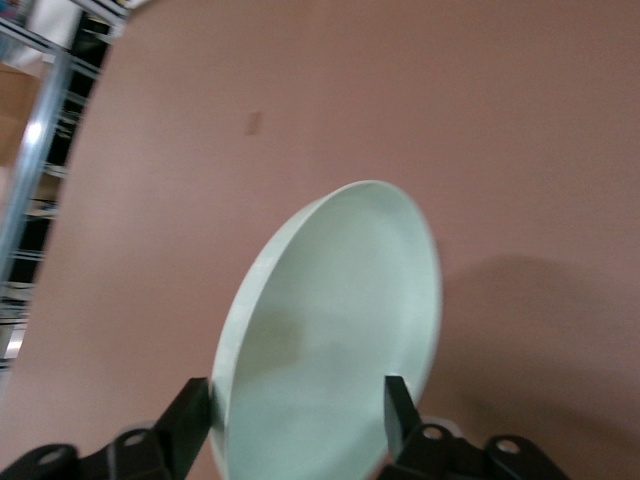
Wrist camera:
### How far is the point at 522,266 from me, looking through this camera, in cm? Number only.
24

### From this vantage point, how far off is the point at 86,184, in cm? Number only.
81

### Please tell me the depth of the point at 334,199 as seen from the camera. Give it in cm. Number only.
18

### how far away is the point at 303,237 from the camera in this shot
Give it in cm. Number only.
18

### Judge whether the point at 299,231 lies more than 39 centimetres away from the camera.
No.

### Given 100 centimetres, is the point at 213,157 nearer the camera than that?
Yes.

